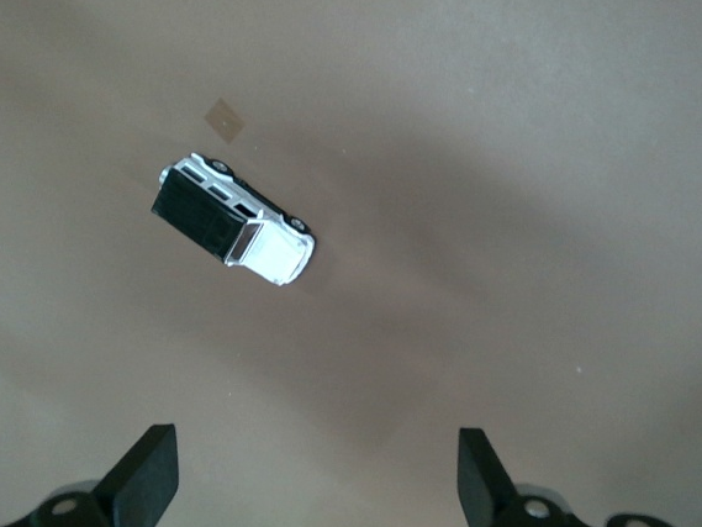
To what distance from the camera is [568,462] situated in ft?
1.36

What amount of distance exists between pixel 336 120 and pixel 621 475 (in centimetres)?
38.5

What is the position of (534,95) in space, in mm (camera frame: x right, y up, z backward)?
(127, 116, -329)

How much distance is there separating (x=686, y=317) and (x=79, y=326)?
0.55 m

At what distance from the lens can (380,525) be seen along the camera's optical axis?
48.5 centimetres

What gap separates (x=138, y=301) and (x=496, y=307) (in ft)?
1.09

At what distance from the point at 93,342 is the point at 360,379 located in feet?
0.92

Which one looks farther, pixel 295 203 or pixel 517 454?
pixel 517 454

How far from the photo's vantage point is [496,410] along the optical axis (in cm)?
41.4

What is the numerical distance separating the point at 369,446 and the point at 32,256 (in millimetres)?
380

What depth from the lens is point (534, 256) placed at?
364 mm

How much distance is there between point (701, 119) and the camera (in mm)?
312

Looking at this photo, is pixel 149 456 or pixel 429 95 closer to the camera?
pixel 149 456

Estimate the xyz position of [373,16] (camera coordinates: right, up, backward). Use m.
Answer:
(0.016, 0.174, -0.335)

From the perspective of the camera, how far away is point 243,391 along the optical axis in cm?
46.8

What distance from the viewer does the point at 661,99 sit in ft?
1.03

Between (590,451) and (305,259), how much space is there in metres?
0.29

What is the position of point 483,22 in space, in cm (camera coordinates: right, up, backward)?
(8.9, 16.3, -32.2)

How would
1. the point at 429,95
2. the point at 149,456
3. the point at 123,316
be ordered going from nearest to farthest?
the point at 149,456, the point at 429,95, the point at 123,316

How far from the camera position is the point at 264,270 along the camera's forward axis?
38.8 centimetres

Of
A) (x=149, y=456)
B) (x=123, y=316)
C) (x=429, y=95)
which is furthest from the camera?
(x=123, y=316)

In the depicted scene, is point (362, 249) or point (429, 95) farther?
point (362, 249)

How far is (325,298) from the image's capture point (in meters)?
0.42
